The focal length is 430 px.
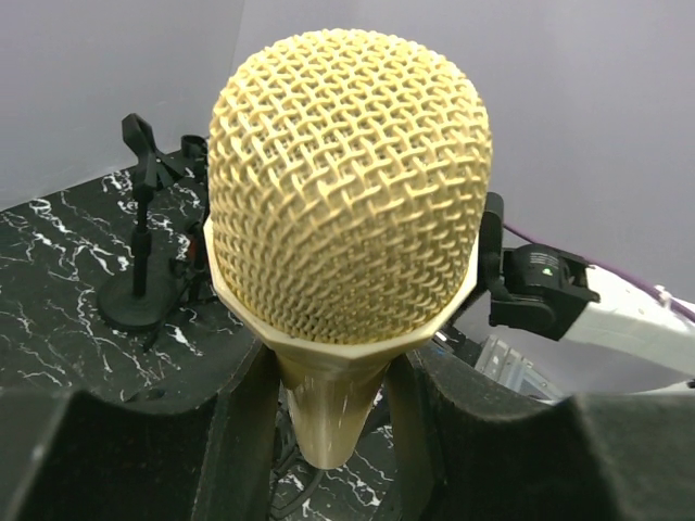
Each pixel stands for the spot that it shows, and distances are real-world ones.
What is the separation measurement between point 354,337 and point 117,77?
0.78m

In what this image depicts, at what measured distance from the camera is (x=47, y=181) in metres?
0.69

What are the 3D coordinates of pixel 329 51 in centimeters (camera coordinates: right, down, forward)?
(-0.1, -3.1, 6.2)

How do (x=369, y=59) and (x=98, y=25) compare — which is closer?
(x=369, y=59)

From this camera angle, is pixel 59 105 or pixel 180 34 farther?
pixel 180 34

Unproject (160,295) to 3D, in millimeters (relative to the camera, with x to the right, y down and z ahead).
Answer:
(-265, 47, 626)

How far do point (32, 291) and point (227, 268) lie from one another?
65.4 centimetres

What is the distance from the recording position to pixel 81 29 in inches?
23.09

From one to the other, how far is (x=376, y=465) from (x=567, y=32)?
0.64 meters

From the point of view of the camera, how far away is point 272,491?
0.236 ft

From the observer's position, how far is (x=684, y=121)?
1.722 ft

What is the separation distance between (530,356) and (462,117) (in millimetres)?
871

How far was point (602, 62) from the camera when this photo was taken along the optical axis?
1.776 ft

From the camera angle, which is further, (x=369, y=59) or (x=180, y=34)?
(x=180, y=34)

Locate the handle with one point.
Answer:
[326,407]

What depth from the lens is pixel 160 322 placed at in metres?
0.61

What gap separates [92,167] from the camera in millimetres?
749

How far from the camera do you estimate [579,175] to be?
0.62m
